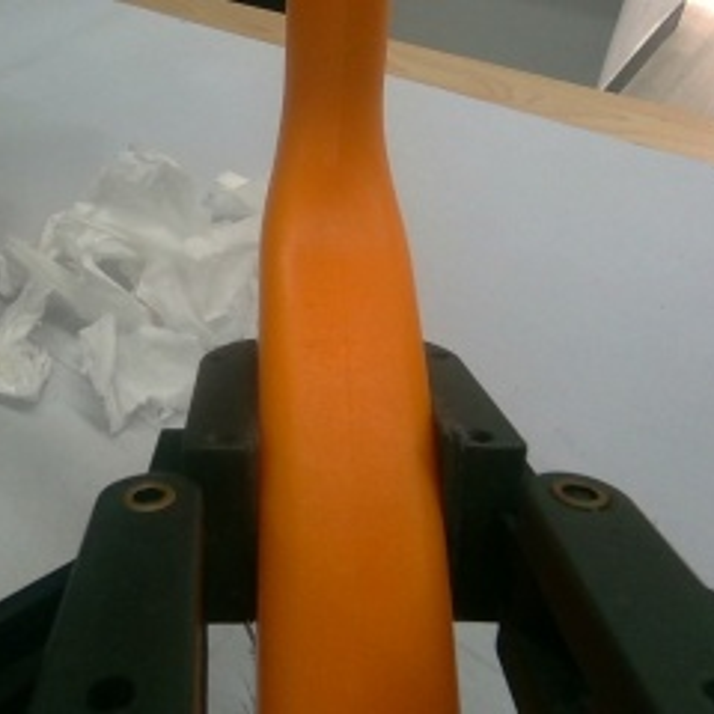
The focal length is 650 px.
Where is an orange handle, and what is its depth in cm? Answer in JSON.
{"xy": [358, 655], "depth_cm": 6.8}
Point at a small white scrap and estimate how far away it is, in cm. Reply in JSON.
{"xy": [144, 260], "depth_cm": 26.3}
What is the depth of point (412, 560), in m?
0.073
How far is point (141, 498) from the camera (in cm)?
7.2
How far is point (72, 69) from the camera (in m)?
0.462
